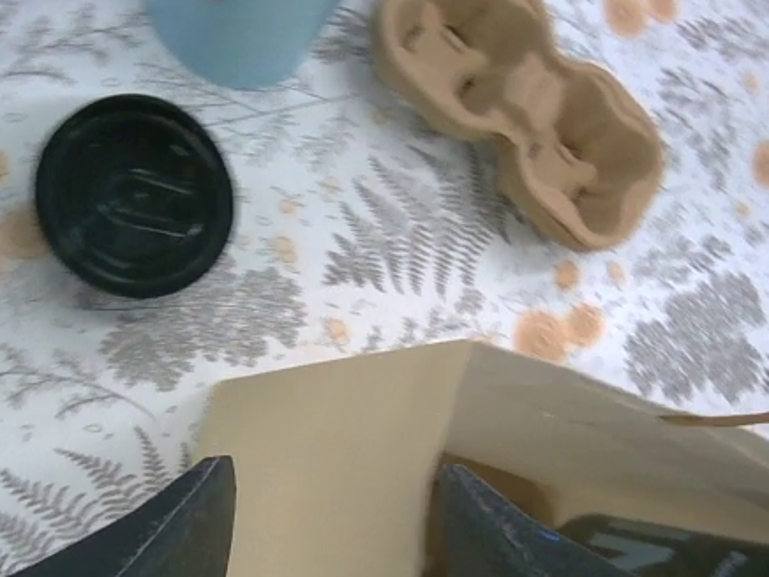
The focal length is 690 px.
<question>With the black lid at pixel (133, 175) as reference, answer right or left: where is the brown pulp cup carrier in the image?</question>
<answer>Right</answer>
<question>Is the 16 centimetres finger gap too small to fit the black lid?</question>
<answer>Nope</answer>
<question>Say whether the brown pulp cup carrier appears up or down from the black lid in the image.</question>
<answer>Up</answer>
